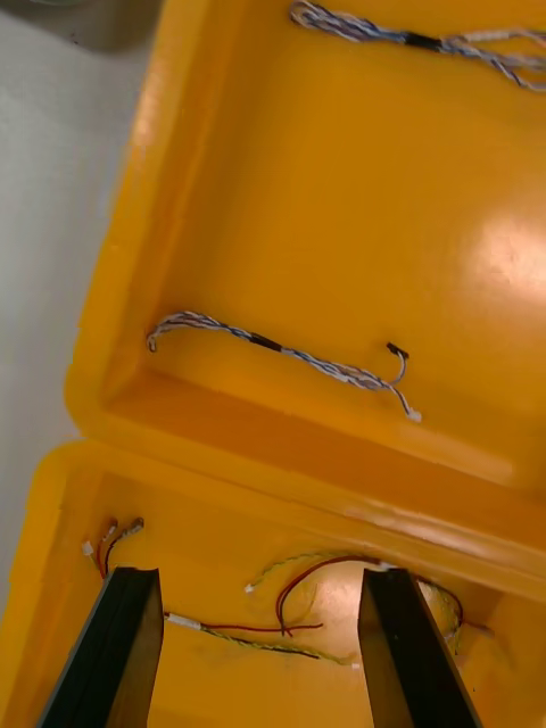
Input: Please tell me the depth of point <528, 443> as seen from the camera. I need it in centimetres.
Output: 29.1
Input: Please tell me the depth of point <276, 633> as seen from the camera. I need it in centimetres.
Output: 32.8
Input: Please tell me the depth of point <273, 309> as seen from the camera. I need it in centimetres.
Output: 26.4
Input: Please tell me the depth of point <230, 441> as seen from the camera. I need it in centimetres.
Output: 23.1
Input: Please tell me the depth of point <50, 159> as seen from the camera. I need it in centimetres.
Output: 24.4
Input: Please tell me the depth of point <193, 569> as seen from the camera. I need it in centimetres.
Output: 31.2
